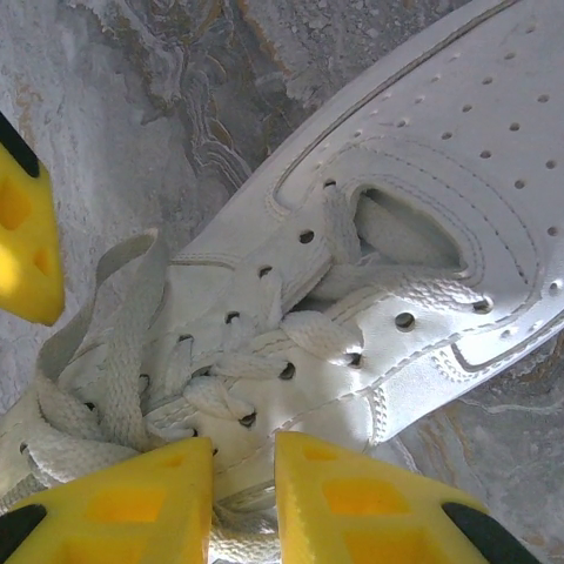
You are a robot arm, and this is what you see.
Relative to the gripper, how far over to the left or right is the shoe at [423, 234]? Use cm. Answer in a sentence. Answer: Taken left-right from the claw, the shoe is located 3.6 cm to the right.
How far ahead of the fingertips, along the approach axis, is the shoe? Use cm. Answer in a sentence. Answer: The axial distance from the jaws to the shoe is 1.8 cm.
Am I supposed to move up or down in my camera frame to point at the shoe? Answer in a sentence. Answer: As shown by the wrist cam, the gripper reaches the shoe in aim by moving up.
